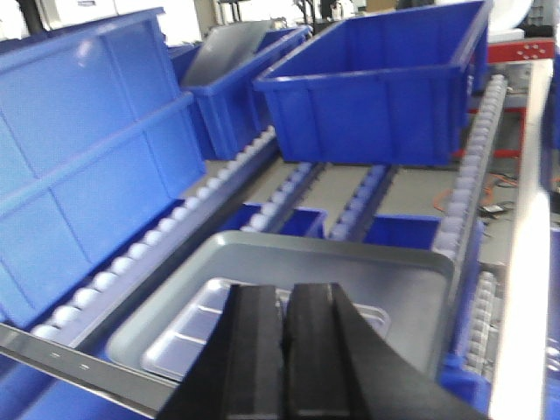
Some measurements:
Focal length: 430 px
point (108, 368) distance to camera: 17.4 inches
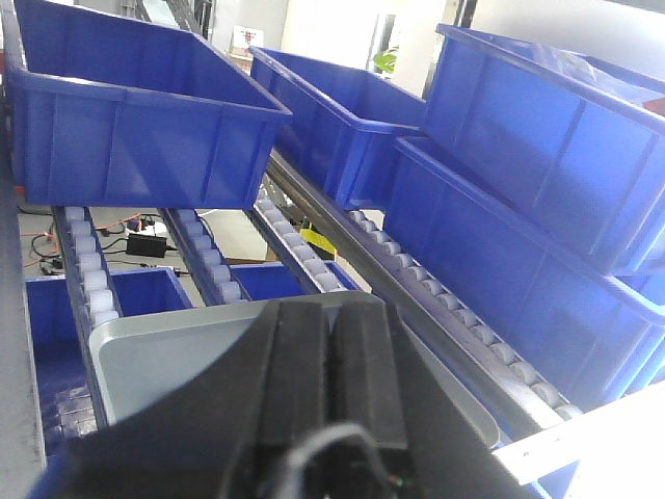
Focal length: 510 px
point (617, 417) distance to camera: 23.6 inches
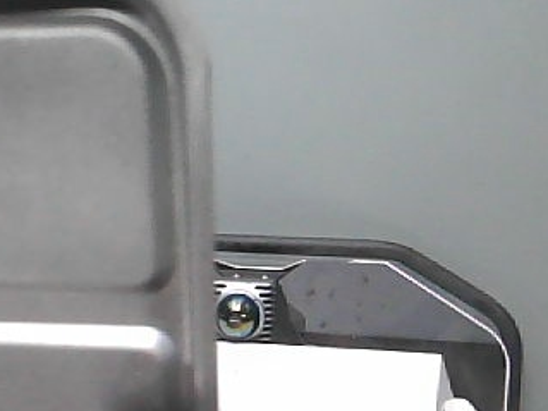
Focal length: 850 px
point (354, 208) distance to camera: 36.7 inches
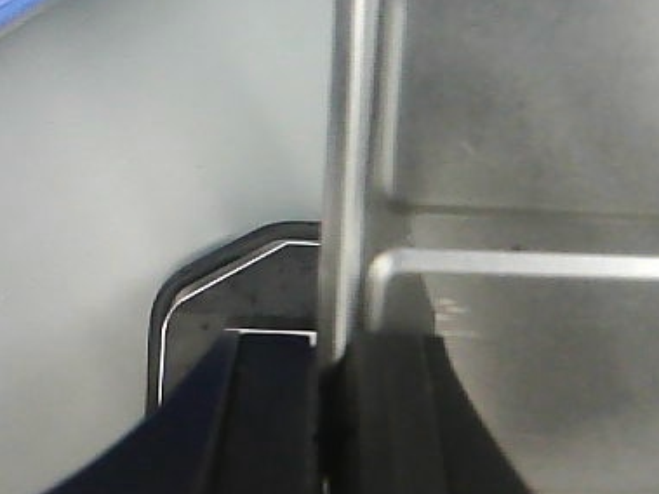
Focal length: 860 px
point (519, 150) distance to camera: 5.3 inches
